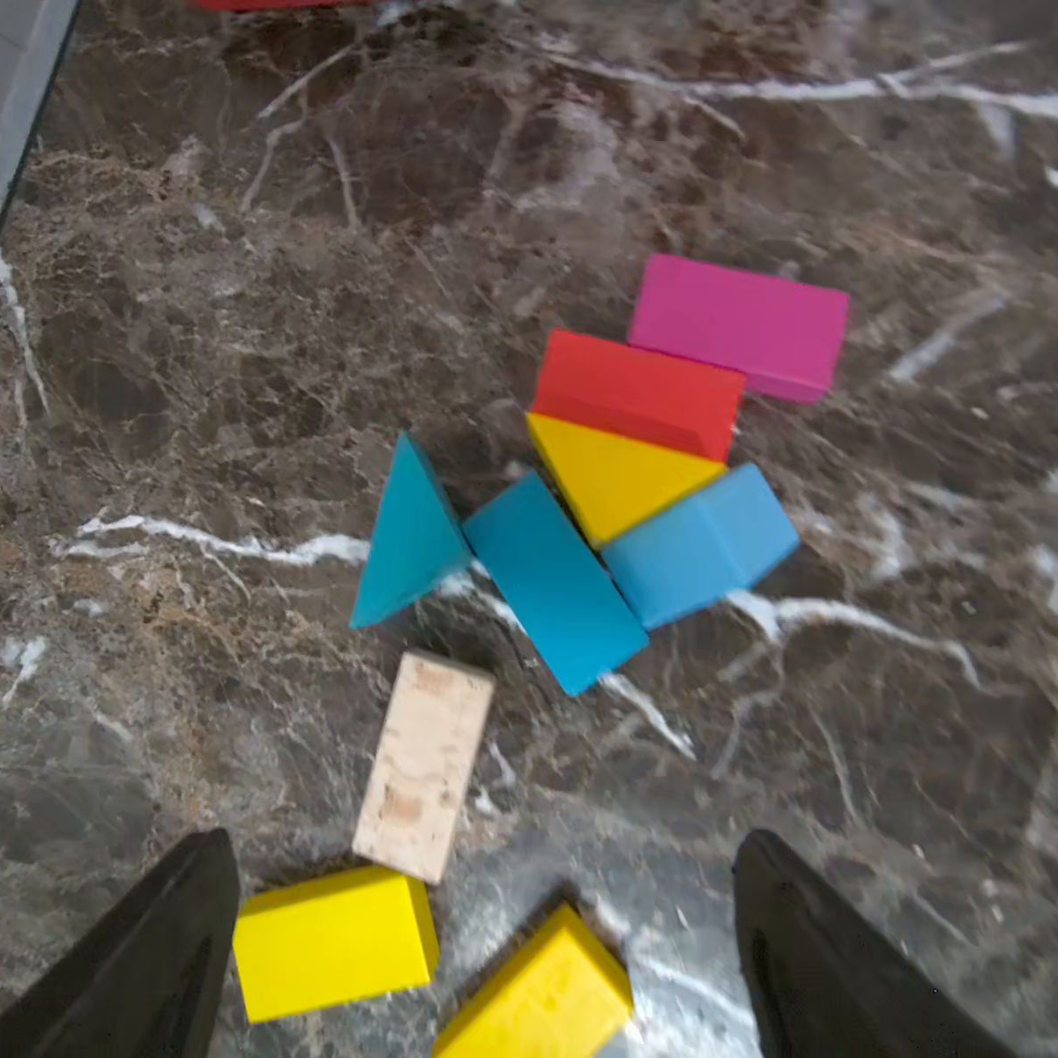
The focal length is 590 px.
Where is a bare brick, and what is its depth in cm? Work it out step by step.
Pixel: (425, 765)
Endpoints: (376, 754), (470, 779)
Size in the image = √((470 - 376)² + (779 - 754)²) = 97 px
True size ≈ 3.0 cm
Distance = focal length × true size / size in the image = 590 × 3.0 / 97 = 18.2 cm
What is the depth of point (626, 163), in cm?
20.2
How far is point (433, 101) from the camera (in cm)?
21.4
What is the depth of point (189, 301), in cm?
22.2
